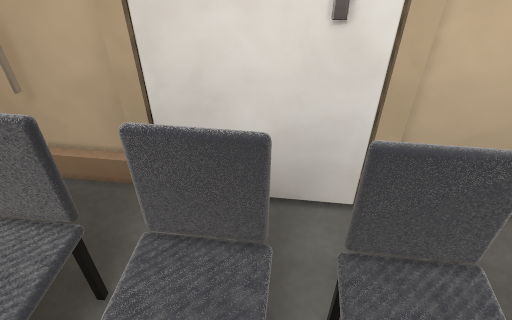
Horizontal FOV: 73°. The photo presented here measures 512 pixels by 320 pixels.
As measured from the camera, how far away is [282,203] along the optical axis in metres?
1.978

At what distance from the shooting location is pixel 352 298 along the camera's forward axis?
41.14 inches

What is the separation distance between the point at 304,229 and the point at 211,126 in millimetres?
726

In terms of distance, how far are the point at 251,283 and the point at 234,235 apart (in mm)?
174

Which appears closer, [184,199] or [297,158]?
[184,199]

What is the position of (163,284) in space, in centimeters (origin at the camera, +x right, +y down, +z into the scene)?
(-28.9, 38.9, 108.0)

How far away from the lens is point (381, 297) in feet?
3.437

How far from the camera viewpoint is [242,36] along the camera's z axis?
1.425 meters

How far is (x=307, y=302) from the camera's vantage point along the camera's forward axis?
1510 mm

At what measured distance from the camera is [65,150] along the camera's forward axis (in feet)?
6.781

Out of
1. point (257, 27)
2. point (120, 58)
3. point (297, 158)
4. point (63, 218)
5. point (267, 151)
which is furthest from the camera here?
point (297, 158)

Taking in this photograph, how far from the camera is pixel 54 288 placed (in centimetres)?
155.9

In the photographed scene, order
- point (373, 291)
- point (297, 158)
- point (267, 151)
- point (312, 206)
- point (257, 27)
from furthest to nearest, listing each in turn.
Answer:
point (312, 206)
point (297, 158)
point (257, 27)
point (373, 291)
point (267, 151)

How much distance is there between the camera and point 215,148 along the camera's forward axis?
0.958 metres

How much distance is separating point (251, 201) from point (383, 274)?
1.602 feet

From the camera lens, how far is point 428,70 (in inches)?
60.34

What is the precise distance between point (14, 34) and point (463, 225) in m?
2.061

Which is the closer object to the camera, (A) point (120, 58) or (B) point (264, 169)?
(B) point (264, 169)

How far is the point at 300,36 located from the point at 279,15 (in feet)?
0.387

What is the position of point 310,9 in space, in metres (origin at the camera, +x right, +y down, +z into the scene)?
(0.210, -0.579, 1.327)

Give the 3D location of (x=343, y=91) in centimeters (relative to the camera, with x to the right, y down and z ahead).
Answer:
(38.6, -30.2, 152.1)

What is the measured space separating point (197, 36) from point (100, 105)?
0.764 meters

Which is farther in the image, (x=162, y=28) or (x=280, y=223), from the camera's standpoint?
(x=280, y=223)
